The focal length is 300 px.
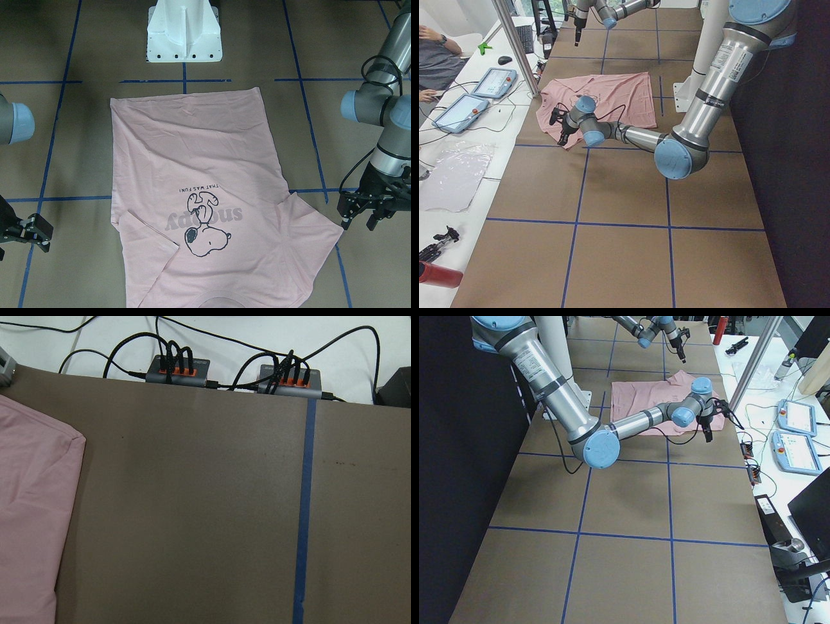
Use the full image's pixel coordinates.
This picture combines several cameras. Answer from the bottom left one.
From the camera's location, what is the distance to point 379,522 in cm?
30.6

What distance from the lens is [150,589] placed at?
0.296 metres

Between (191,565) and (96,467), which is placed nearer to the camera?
(191,565)

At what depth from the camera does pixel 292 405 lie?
1.164ft

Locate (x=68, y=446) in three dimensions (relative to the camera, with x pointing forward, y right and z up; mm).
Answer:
(348, -161, 26)

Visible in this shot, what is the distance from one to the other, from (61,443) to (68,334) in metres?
0.305

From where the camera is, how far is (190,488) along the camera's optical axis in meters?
0.328

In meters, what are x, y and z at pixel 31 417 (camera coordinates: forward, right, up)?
(0.365, -0.215, 0.063)

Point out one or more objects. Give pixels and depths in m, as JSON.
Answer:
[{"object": "shirt", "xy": [31, 508], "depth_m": 0.329}]

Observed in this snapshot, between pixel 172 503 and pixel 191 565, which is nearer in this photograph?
pixel 191 565

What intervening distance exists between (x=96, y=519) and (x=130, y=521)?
0.122 ft

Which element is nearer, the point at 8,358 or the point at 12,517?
the point at 12,517

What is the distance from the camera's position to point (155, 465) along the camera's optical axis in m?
0.339

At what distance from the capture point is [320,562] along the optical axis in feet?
0.972

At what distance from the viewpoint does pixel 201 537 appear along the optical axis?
0.310 meters

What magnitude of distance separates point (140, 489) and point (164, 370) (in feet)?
0.729

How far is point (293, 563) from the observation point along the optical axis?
0.297m

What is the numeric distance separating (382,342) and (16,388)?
56.8 cm
